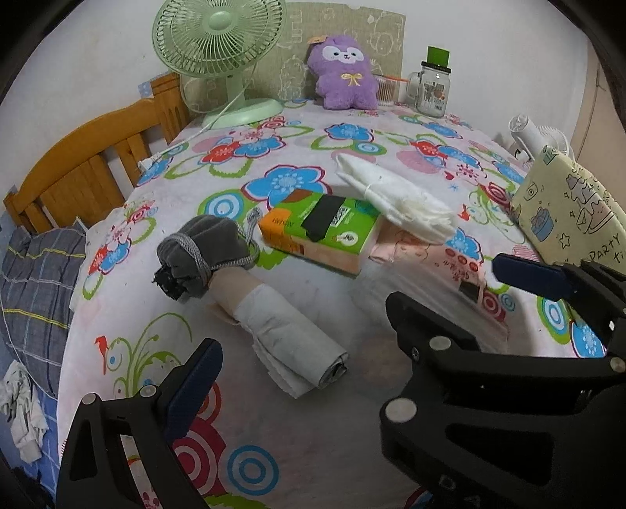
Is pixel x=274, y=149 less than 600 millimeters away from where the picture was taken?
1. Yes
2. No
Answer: 1
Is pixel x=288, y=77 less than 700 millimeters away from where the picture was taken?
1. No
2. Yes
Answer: 2
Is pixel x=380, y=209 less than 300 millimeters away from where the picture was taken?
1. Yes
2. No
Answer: 1
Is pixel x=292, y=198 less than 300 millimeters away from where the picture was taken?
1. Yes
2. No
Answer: 1
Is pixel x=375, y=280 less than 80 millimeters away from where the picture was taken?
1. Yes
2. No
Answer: 2
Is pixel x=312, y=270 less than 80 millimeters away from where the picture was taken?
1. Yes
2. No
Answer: 2
